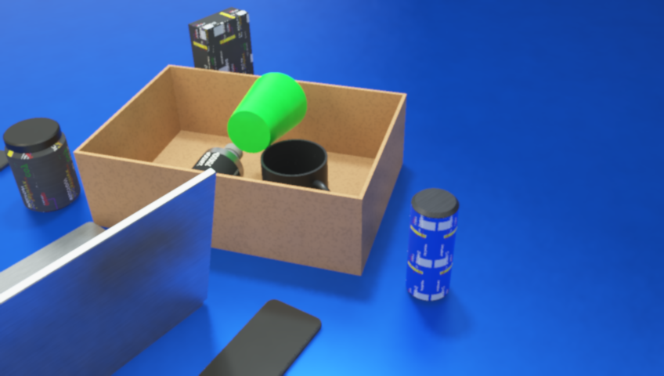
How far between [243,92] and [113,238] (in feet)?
1.65

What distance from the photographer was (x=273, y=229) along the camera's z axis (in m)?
0.83

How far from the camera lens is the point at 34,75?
130.1 cm

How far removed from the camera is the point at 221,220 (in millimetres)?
850

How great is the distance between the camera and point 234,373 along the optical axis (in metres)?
0.71

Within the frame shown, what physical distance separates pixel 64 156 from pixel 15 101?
37.5 centimetres

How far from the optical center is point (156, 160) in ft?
3.44

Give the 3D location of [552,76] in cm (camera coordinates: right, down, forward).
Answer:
(41.5, -21.0, 126.3)

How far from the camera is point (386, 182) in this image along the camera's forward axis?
3.000 feet

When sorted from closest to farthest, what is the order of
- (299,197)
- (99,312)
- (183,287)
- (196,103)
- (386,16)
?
(99,312) < (183,287) < (299,197) < (196,103) < (386,16)

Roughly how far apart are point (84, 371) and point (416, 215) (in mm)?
378

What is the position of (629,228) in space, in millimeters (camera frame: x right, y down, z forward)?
(400, 54, 903)

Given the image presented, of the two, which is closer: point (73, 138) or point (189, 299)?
point (189, 299)

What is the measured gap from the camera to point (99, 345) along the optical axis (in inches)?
26.10

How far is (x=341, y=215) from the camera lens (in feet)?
2.59

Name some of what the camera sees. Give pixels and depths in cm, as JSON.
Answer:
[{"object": "jar", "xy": [41, 164], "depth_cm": 90.1}, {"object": "can", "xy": [431, 244], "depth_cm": 74.3}]

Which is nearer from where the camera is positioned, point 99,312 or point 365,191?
point 99,312

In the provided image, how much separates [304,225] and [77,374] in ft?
0.99
